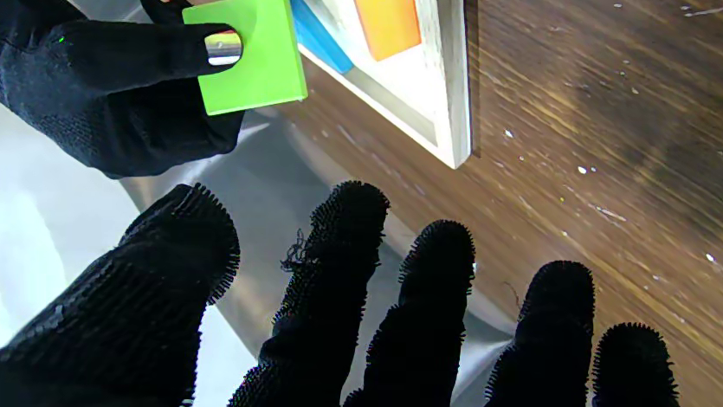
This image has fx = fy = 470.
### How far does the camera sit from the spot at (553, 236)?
About 23.3 cm.

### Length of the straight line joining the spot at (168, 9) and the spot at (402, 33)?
About 13.3 cm.

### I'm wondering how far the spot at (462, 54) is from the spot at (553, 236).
About 11.1 cm.

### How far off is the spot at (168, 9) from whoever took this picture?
About 23.8 cm.

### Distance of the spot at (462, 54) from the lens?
About 17.0 cm.

